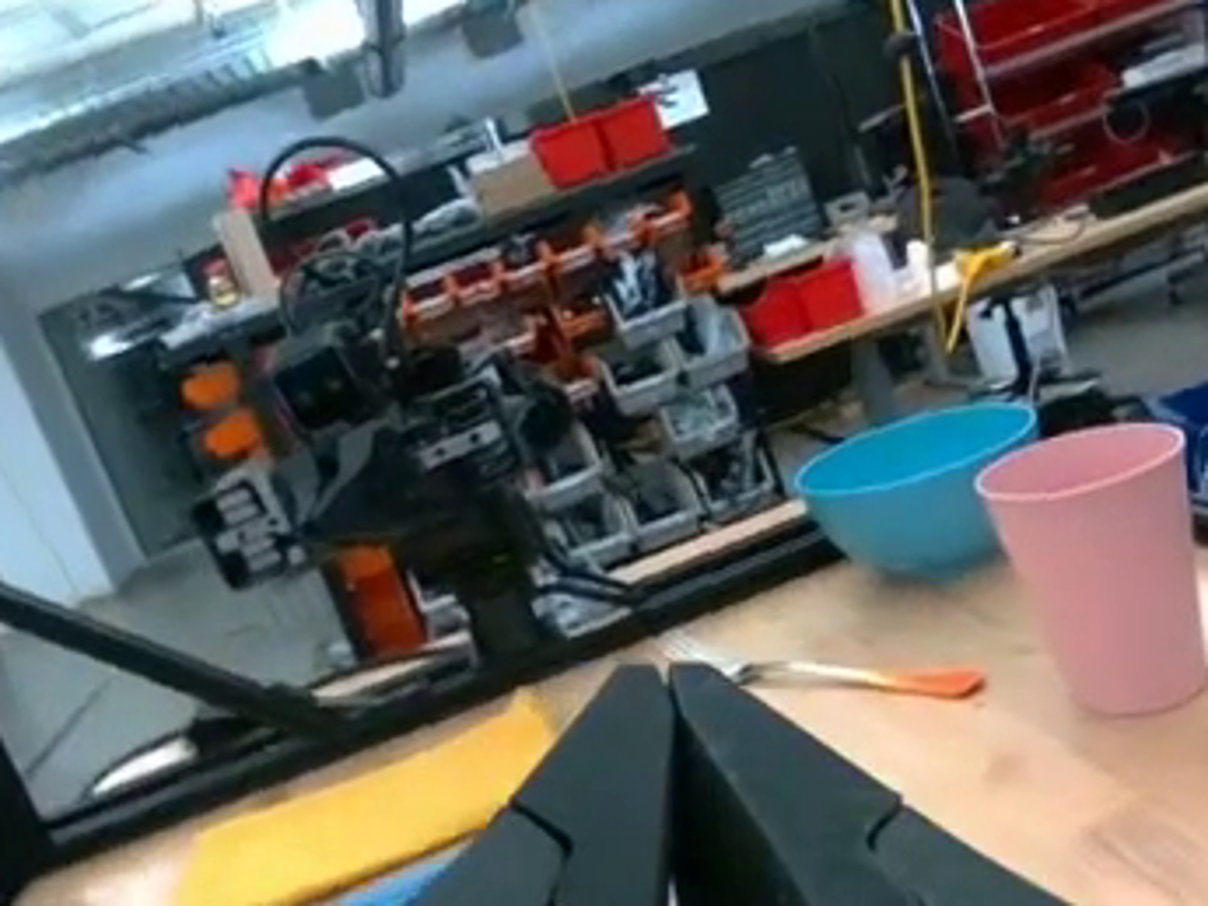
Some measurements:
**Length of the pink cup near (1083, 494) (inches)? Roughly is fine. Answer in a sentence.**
The physical length of the pink cup near (1083, 494) comes to roughly 5 in.

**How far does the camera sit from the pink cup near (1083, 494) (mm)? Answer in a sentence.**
From the lens, the pink cup near (1083, 494) is about 438 mm away.

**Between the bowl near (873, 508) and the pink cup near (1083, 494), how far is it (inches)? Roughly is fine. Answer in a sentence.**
The vector from the pink cup near (1083, 494) to the bowl near (873, 508) has a length of 9 in.

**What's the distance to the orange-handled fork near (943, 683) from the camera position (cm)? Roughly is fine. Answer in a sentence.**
In camera coordinates, the orange-handled fork near (943, 683) has a depth of 55 cm.

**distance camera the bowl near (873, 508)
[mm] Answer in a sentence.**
The camera is separated from the bowl near (873, 508) by 665 mm.

